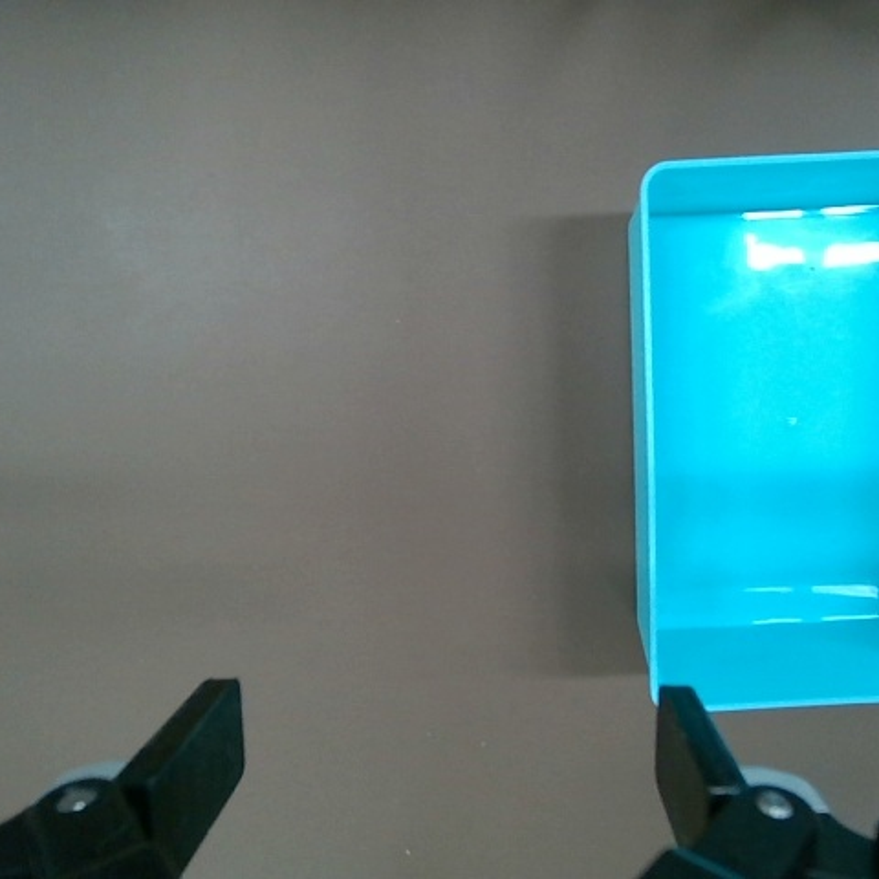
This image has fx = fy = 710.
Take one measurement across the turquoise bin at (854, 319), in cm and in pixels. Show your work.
True span ≈ 31.7 cm
Opposite edges: (854, 153), (867, 702)
Span in the image = √((867 − 854)² + (702 − 153)²) = 549 px
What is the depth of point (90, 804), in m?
0.104
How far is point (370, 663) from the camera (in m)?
0.529
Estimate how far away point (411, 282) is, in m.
0.489
